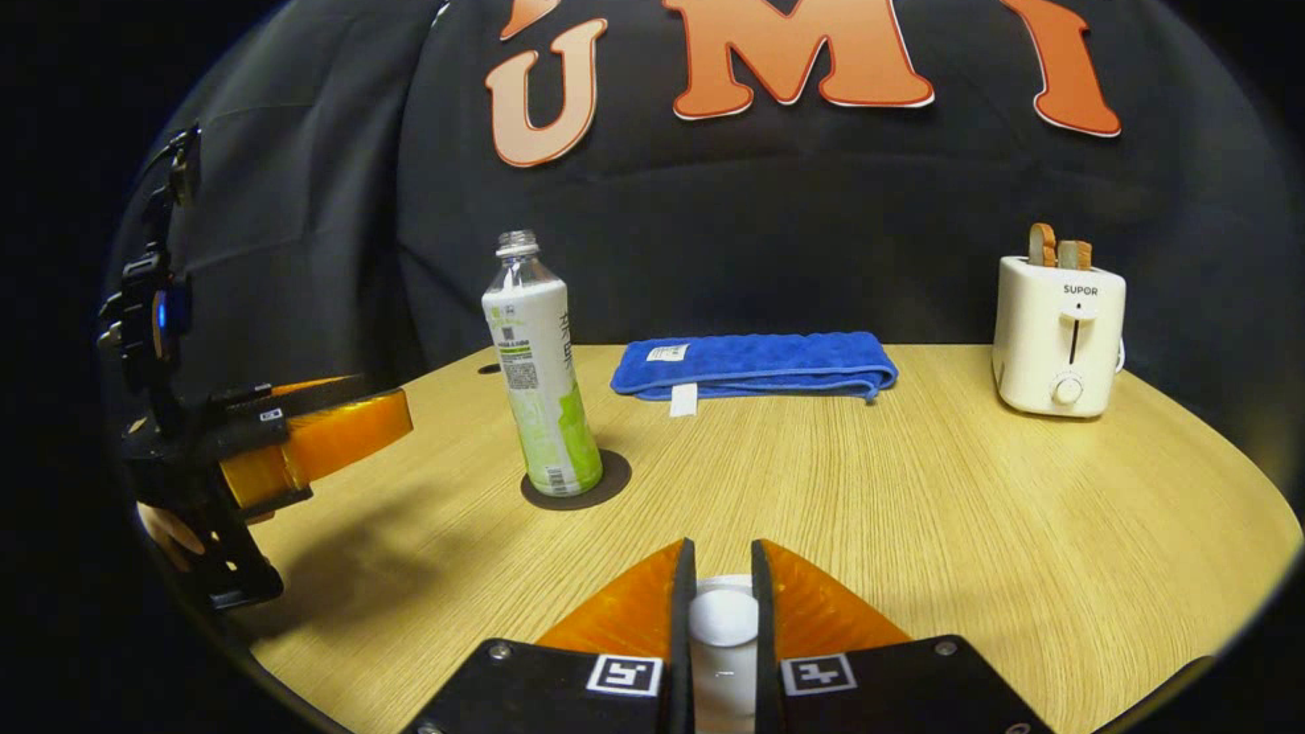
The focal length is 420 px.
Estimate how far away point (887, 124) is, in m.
0.46
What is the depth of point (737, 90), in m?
0.50
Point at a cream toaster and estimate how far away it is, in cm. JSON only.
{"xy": [1061, 335], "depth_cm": 30.1}
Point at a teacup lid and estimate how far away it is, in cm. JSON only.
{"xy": [725, 618], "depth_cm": 10.3}
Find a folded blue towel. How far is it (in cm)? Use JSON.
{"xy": [754, 367], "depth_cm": 52.3}
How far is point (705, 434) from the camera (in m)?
0.40
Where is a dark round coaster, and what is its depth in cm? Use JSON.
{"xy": [611, 478], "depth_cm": 32.6}
